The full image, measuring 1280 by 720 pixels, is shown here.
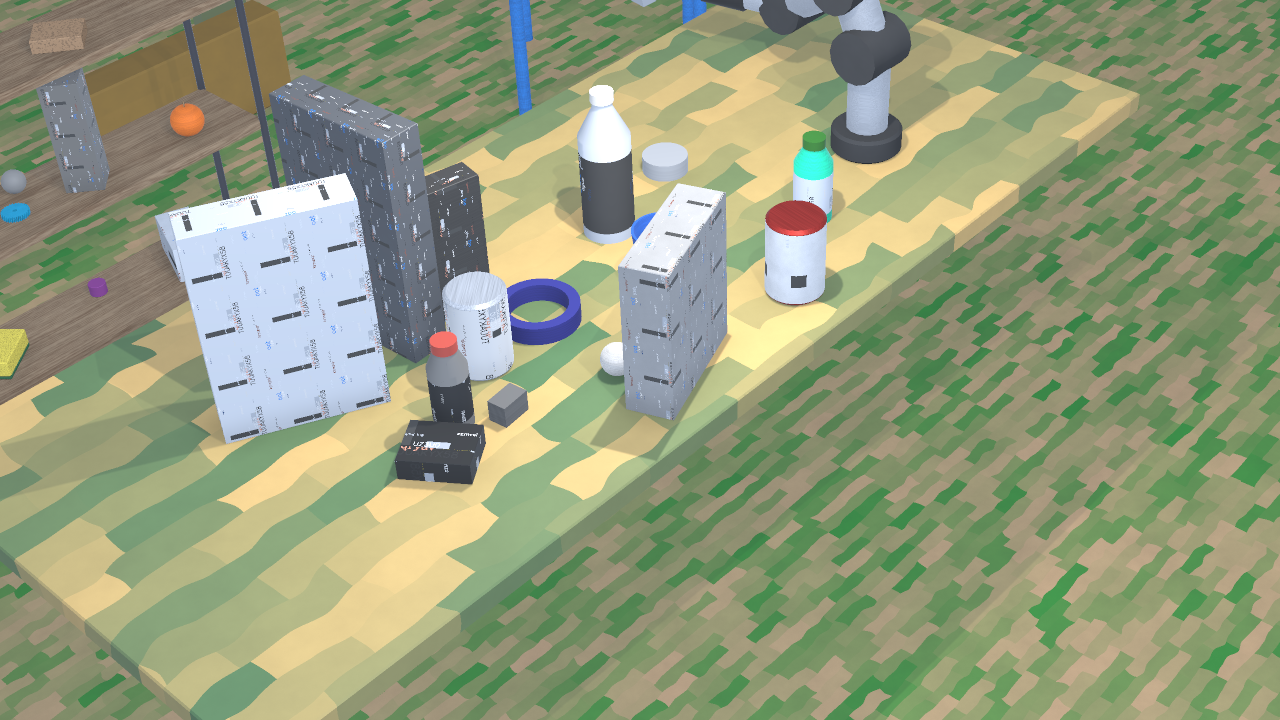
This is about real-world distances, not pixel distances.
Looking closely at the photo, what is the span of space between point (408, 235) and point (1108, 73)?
2316mm

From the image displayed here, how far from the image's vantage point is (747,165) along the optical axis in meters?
2.363

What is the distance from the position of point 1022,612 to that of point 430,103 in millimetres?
1878

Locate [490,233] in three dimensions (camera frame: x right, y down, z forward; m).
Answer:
(-0.196, -0.166, 2.258)

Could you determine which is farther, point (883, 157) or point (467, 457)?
point (883, 157)

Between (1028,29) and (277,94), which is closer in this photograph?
(277,94)

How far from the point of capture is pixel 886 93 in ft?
7.602

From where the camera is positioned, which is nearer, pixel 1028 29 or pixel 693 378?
pixel 693 378

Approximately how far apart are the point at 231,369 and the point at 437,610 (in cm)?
37.7

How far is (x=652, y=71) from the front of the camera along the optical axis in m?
2.579

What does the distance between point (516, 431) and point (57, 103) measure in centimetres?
141.0

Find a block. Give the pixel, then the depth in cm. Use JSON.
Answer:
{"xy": [507, 405], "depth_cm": 193.7}

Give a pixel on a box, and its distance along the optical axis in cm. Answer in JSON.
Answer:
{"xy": [384, 195], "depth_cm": 190.7}

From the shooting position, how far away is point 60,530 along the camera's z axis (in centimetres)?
184.6

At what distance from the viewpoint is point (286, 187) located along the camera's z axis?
6.048 feet

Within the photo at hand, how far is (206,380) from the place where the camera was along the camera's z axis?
6.688 ft

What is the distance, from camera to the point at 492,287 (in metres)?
1.975

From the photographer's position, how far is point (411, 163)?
1907mm

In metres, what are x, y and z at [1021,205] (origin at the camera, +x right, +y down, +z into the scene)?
(0.754, -0.306, 3.411)
